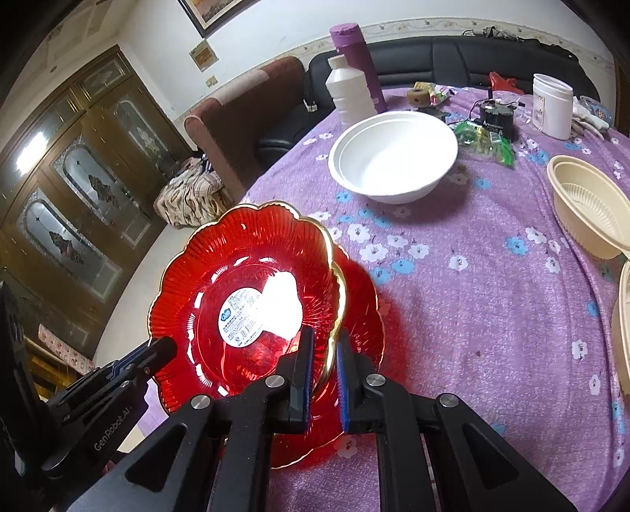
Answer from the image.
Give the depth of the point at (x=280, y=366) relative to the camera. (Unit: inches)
3.5 inches

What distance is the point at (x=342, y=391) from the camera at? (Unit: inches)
2.9 inches

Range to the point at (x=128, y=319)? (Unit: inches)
73.9 inches

